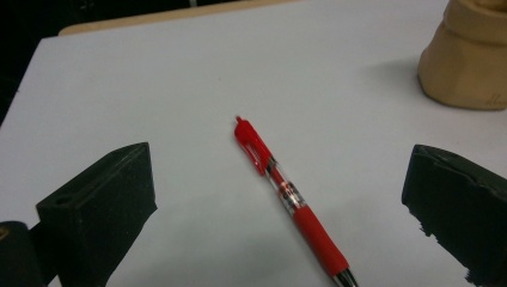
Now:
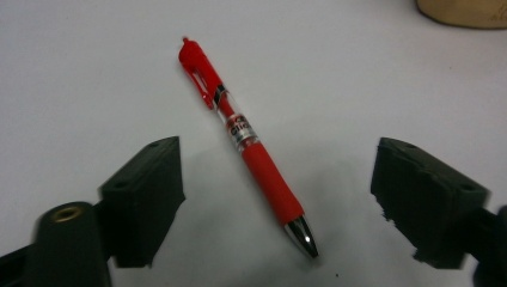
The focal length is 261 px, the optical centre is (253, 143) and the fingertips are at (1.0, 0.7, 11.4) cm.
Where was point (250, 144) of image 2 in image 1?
[299, 206]
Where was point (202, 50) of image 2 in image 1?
[253, 128]
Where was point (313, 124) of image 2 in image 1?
[350, 191]
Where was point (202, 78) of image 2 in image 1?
[254, 150]
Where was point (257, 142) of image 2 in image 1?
[305, 205]
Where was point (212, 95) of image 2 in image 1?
[264, 164]
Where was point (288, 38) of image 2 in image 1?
[321, 117]
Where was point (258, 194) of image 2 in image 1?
[307, 250]
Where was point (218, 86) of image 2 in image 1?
[270, 157]
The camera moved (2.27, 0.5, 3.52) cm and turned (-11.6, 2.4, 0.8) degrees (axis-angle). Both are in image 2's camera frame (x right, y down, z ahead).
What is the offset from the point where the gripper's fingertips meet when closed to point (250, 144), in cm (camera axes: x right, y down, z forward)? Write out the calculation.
In image 1: (299, 206)
Lens distortion: small
With the camera's turn undone = (299, 206) rotated by (11.6, -2.4, -0.8) degrees = (287, 151)
Parallax in x = 287 - 250 = 37 px
Pixels from centre = 287 - 253 = 34 px
Depth = (focal length * move right - pixels from centre * move ahead) / parallax = (261 * 2.27 - 34 * 3.52) / 37 = (592.47 - 119.68) / 37 = 472.79 / 37 = 12.8 cm
Right of the camera = (x - centre x) * depth / focal length = (250 - 253) * 12.8 / 261 = -0.1 cm
Down from the camera = (y - centre y) * depth / focal length = (144 - 143) * 12.8 / 261 = 0.0 cm
From the fingertips = (right, down, depth) - fingertips = (-0.1, 0.0, 12.8) - (1.0, 0.7, 11.4) = (-1.1, -0.7, 1.4) cm
Would closing now pinch that exact spot? no
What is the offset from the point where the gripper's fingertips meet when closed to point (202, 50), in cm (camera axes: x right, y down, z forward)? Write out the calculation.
In image 1: (253, 128)
Lens distortion: small
With the camera's turn undone = (253, 128) rotated by (11.6, -2.4, -0.8) degrees = (241, 74)
Parallax in x = 241 - 202 = 39 px
Pixels from centre = 241 - 253 = -12 px
Depth = (focal length * move right - pixels from centre * move ahead) / parallax = (261 * 2.27 - (-12) * 3.52) / 39 = (592.47 - (-42.24)) / 39 = 634.71 / 39 = 16.3 cm
Right of the camera = (x - centre x) * depth / focal length = (202 - 253) * 16.3 / 261 = -3.2 cm
Down from the camera = (y - centre y) * depth / focal length = (50 - 143) * 16.3 / 261 = -5.8 cm
From the fingertips = (right, down, depth) - fingertips = (-3.2, -5.8, 16.3) - (1.0, 0.7, 11.4) = (-4.2, -6.5, 4.9) cm
Would closing now pinch that exact spot? no
